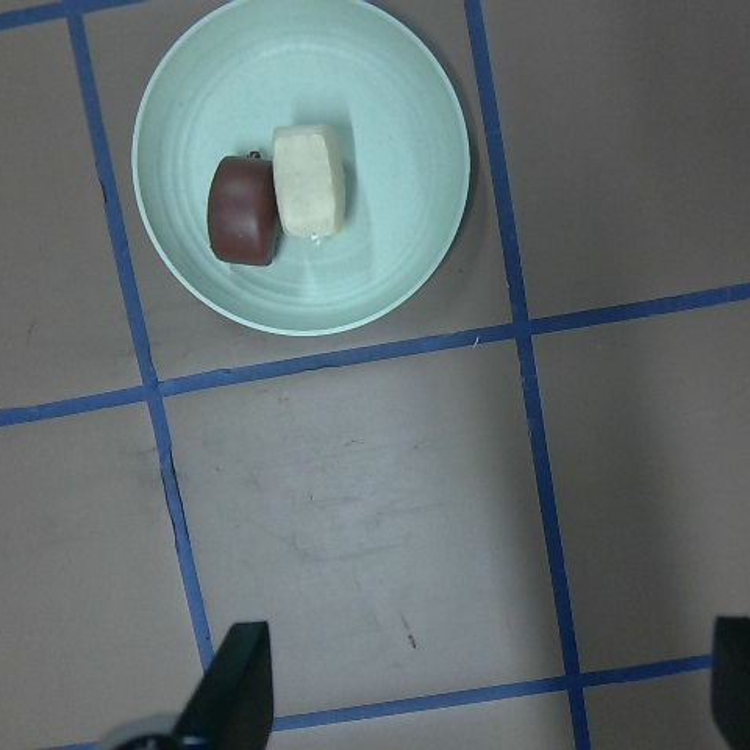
the cream bun near column 311, row 182 side relative to gripper (left/right):
left
planar gripper move to the pale green plate near column 396, row 217:
left: 3.4 cm, up: 12.5 cm
the reddish-brown bun near column 242, row 210 alignment move from the tool axis:
left: 12.0 cm, up: 12.6 cm
Image vertical correction to aim the fingers at the cream bun near column 311, row 182:
up
